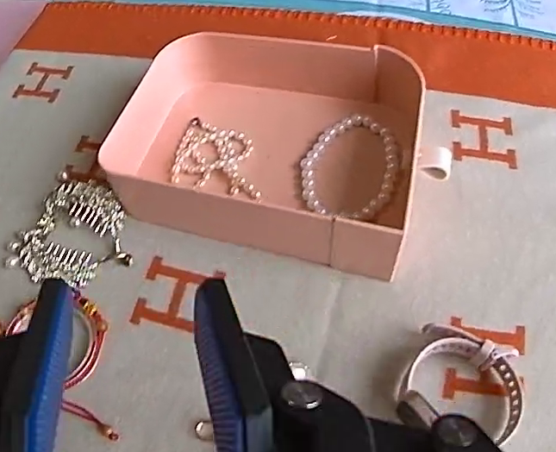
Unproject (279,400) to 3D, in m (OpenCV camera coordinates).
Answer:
(0.001, 0.029, 0.085)

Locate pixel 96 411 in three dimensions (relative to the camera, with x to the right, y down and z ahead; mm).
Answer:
(-90, 101, 257)

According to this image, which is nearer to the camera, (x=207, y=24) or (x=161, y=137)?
(x=161, y=137)

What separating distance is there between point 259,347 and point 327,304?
188mm

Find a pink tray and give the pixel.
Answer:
[130,159]

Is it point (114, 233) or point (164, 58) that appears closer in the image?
point (114, 233)

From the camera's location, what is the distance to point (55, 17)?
0.45 metres

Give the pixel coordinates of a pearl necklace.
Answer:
[208,159]

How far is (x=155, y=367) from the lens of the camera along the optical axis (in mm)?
270

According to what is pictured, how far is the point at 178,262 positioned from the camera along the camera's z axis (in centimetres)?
30.3

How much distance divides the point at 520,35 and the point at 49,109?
0.39 m

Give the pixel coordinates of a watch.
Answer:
(465, 376)

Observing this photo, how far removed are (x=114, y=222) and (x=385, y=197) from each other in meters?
0.17

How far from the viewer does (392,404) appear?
0.25m

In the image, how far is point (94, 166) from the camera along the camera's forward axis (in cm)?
34.7

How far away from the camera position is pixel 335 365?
266mm

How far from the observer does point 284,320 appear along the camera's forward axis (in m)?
0.28

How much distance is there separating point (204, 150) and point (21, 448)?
0.29 m

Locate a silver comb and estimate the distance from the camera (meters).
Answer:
(69, 229), 0.320 meters

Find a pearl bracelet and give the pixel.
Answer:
[352,167]

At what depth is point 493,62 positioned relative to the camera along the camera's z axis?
37.2cm

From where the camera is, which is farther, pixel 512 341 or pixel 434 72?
pixel 434 72
